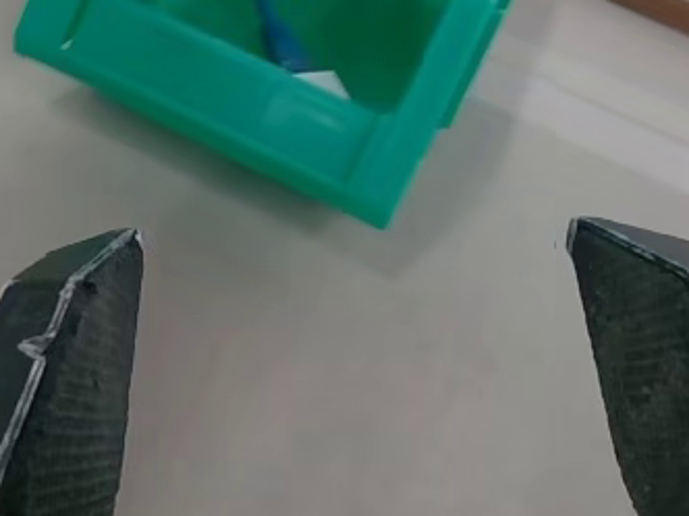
Q1. What's the camera's distance to point (86, 59)? Use a full sentence.
A1. Measured from the camera, point (86, 59) is 220 mm away.

Q2. How much farther than point (322, 175) is point (617, 1) from the camera? Use a full sentence.
A2. Relative to the camera, point (617, 1) is deeper than point (322, 175) by 191 mm.

Q3. Which one is more distant from the lens: point (117, 384) or point (604, 170)? Use a full sentence.
A3. Of point (117, 384) and point (604, 170), the one with the larger depth is point (604, 170).

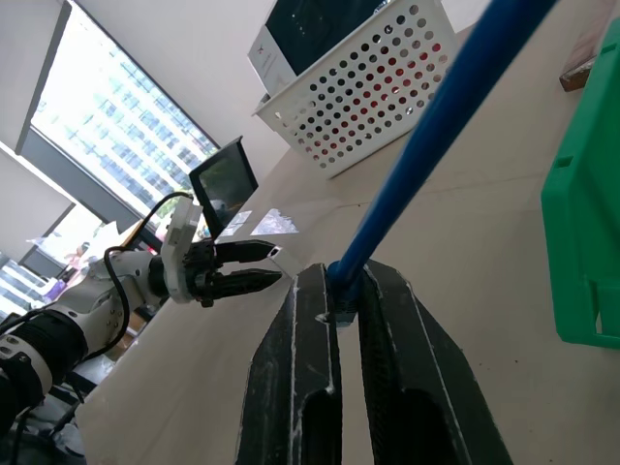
Q4. What's the camera's distance to point (321, 300)? Use a full sentence.
A4. Measured from the camera, point (321, 300) is 76 mm away.

Q5. How much farther than point (330, 362) is point (597, 25) from the camera? Use a full sentence.
A5. Relative to the camera, point (597, 25) is deeper than point (330, 362) by 300 mm.

Q6. Which one is more distant from the lens: point (410, 15) or point (300, 305)? Use a full sentence.
A6. Of point (410, 15) and point (300, 305), the one with the larger depth is point (410, 15).

